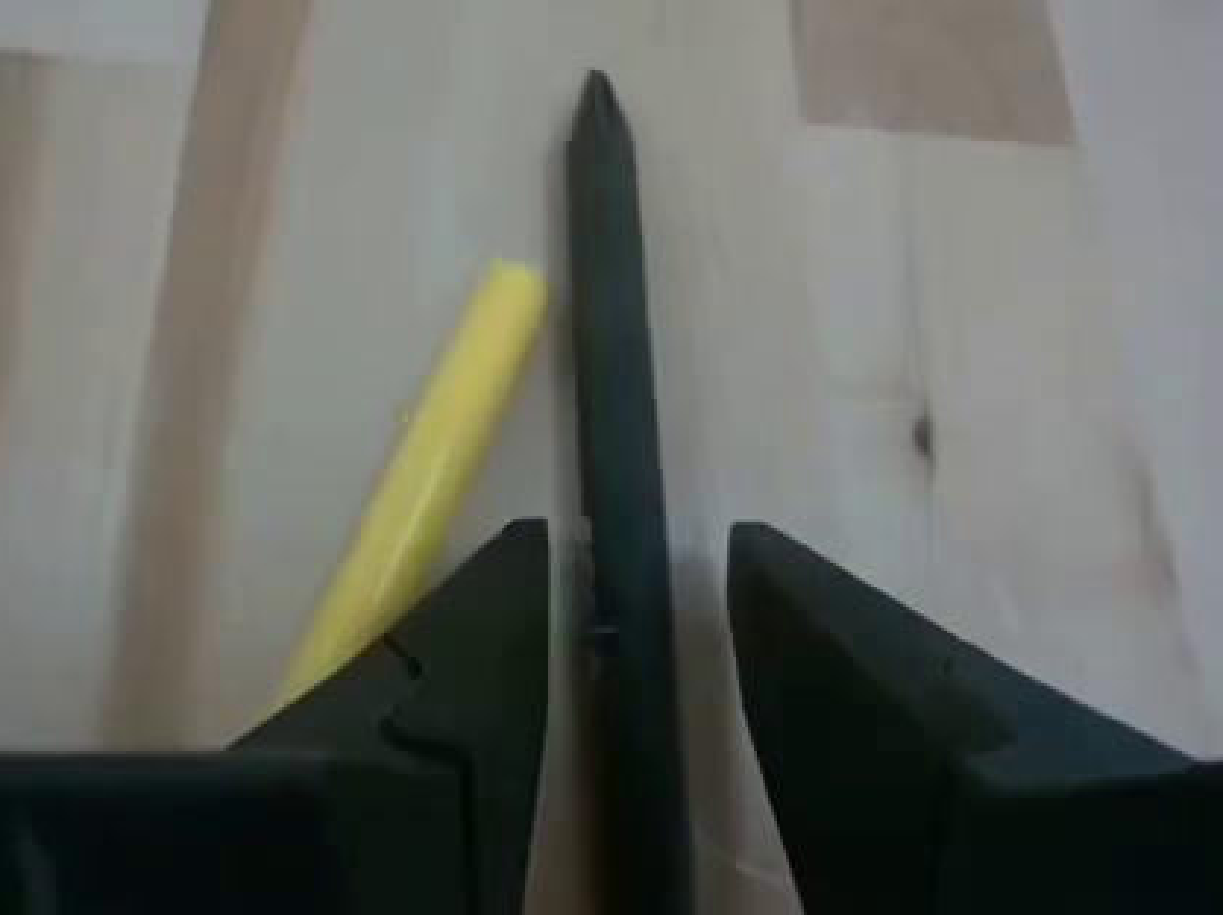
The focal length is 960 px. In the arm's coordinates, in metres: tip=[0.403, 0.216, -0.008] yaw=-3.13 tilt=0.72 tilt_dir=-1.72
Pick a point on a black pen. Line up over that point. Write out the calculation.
Black pen: at (608, 362)
Where the gripper would land: (641, 559)
Gap right in the image ≈ -0.004 m
Gap up in the image ≈ 0.025 m
Image right, in the arm's axes = (cos(yaw), sin(yaw)) = (cos(-3.13), sin(-3.13)) = (-1.000, -0.012)
Image up, in the arm's axes = (-sin(yaw), cos(yaw)) = (0.012, -1.000)
Move = gap right × image right + gap up × image up = -0.004 × (-1.000, -0.012) + 0.025 × (0.012, -1.000) = (0.004, -0.025) m
Target = tip + move = (0.403, 0.216) + (0.004, -0.025) = (0.407, 0.191) m
Distance to move = √(0.004² + (-0.025)²) = 0.025 m
Lined up before the move (within 0.02 m)? 0.025 ≥ 0.02, so no
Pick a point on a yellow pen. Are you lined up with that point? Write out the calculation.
Yellow pen: at (417, 473)
Where the gripper would land: (641, 559)
Gap right in the image ≈ -0.026 m
Gap up in the image ≈ 0.009 m
Image right, in the arm's axes = (cos(yaw), sin(yaw)) = (cos(-3.13), sin(-3.13)) = (-1.000, -0.012)
Image up, in the arm's axes = (-sin(yaw), cos(yaw)) = (0.012, -1.000)
Move = gap right × image right + gap up × image up = -0.026 × (-1.000, -0.012) + 0.009 × (0.012, -1.000) = (0.026, -0.009) m
Target = tip + move = (0.403, 0.216) + (0.026, -0.009) = (0.429, 0.207) m
Distance to move = √(0.026² + (-0.009)²) = 0.028 m
Lined up (within 0.02 m)? 0.028 ≥ 0.02, so no
